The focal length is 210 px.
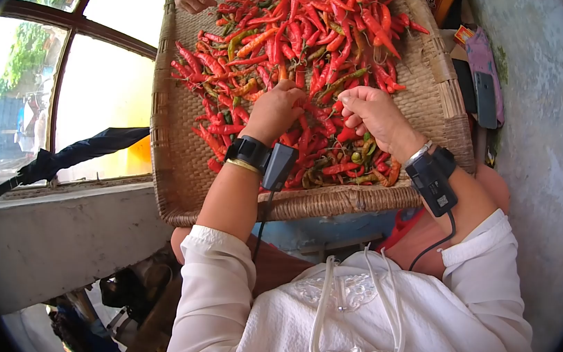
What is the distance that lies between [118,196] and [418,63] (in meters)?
0.868

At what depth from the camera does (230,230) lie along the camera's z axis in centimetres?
28.8

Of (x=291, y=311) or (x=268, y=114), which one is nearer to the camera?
(x=291, y=311)

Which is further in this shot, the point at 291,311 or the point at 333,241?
the point at 333,241

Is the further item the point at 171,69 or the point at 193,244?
the point at 171,69

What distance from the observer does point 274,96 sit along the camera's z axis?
1.055 feet

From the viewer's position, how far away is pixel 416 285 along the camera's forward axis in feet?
0.670

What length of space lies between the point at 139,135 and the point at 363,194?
805 mm

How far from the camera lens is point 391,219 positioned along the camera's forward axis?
0.653 meters

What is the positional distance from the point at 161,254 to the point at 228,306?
2.190ft

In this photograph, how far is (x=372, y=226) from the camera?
2.184 feet

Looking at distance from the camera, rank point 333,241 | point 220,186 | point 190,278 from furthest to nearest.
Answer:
point 333,241
point 220,186
point 190,278

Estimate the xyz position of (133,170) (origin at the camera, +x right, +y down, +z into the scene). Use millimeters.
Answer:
(-698, -14, 831)

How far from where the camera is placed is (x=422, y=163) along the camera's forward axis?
181 mm

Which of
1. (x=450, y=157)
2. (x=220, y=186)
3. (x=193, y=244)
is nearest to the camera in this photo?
(x=450, y=157)

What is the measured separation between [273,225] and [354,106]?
60.8cm

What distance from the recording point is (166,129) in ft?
1.303

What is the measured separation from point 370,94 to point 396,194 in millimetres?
147

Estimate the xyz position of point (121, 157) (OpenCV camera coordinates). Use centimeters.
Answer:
(-74.3, -6.9, 78.4)

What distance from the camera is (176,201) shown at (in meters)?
0.388

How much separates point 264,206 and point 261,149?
0.088 meters

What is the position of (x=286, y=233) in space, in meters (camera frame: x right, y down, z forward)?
(0.016, 0.213, 0.771)

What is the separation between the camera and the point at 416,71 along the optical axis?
11.53 inches
